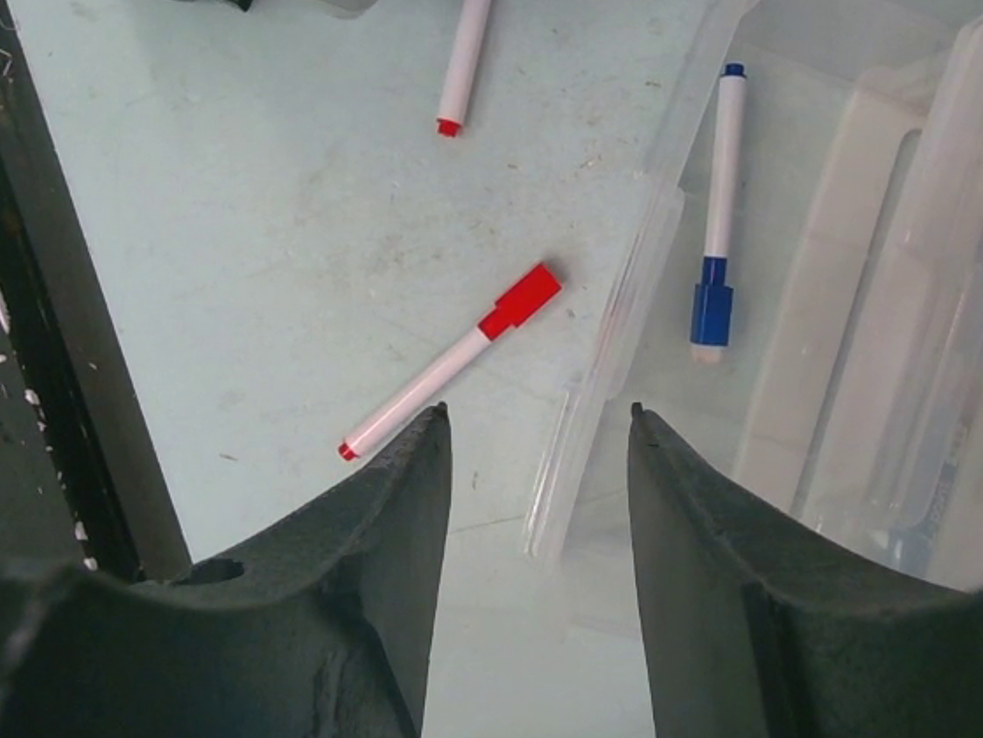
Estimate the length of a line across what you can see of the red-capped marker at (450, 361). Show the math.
Actual span ≈ 10.4 cm
Opposite edges: (343, 455), (551, 275)
Span in pixels = sqrt((551 - 343)^2 + (455 - 275)^2) = 275 px
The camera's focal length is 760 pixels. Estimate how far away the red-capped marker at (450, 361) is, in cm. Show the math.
Depth = focal length * actual span / span in pixels = 760 * 10.4 / 275 = 28.7 cm
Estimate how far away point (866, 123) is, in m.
0.299
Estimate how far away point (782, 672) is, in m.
0.054
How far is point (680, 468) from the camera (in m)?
0.109
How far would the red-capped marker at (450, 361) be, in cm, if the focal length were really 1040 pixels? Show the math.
Depth = focal length * actual span / span in pixels = 1040 * 10.4 / 275 = 39.3 cm
